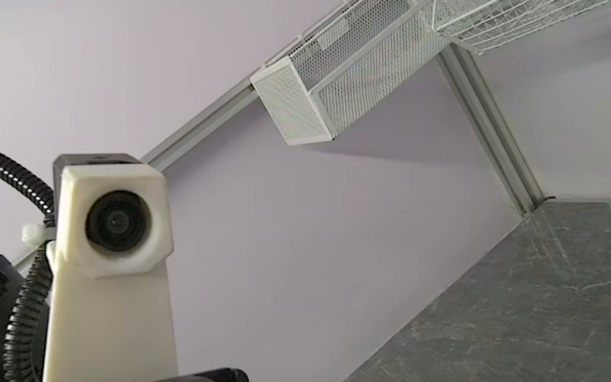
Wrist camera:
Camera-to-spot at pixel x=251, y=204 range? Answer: About 73.8 cm.
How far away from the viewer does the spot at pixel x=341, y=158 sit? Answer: About 78.8 cm.
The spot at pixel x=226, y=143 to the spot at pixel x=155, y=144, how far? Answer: About 9.9 cm.
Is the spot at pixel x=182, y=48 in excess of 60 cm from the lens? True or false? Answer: True.
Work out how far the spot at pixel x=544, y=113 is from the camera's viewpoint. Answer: About 78.9 cm.
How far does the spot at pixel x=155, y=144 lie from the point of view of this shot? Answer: About 69.2 cm.
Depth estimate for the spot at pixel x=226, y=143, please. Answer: About 73.0 cm.
